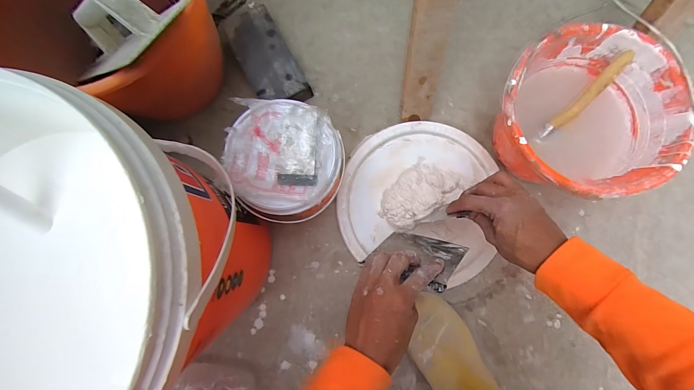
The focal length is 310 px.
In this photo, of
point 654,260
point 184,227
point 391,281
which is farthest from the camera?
point 654,260

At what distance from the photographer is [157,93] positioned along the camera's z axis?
528mm

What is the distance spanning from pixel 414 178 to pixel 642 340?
342 mm

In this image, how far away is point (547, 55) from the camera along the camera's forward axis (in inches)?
18.19

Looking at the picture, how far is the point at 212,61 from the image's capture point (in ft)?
1.740

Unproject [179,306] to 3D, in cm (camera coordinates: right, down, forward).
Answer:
(-10.9, 7.3, 19.9)

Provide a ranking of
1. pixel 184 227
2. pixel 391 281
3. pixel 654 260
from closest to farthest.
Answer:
pixel 184 227 → pixel 391 281 → pixel 654 260

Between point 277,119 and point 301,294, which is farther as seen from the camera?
point 301,294

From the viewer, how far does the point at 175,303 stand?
0.644 ft

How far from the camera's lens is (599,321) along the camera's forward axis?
0.302 m

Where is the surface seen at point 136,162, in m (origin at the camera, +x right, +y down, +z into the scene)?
(-0.138, -0.021, 0.200)

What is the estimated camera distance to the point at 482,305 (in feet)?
1.756

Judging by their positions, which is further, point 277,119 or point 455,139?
point 455,139

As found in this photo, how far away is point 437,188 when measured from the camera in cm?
54.0

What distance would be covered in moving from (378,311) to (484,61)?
0.520m

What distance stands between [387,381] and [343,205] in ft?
0.956

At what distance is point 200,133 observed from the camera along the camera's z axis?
22.67 inches

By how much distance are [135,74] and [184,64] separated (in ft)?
0.274

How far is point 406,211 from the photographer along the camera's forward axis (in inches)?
20.76

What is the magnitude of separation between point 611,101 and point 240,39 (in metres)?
0.631

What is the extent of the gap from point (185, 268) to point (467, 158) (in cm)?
49.7

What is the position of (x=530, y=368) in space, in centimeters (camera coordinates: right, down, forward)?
(31.1, 29.4, 51.9)
